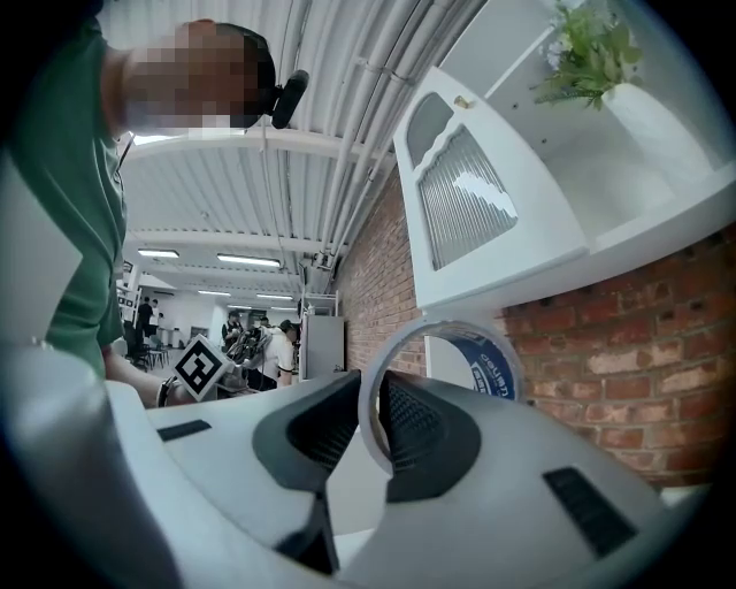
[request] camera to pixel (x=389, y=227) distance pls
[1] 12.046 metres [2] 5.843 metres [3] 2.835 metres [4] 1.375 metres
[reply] [4] 1.375 metres
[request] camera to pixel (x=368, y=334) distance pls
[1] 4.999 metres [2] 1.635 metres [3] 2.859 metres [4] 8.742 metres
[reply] [2] 1.635 metres
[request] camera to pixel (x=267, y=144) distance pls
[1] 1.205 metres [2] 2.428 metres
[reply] [1] 1.205 metres
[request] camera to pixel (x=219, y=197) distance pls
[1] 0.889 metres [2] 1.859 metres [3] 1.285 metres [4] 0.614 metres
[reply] [2] 1.859 metres
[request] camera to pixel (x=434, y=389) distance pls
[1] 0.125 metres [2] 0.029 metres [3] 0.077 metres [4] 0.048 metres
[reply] [3] 0.077 metres
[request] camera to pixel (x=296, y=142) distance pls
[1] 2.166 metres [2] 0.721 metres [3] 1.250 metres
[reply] [3] 1.250 metres
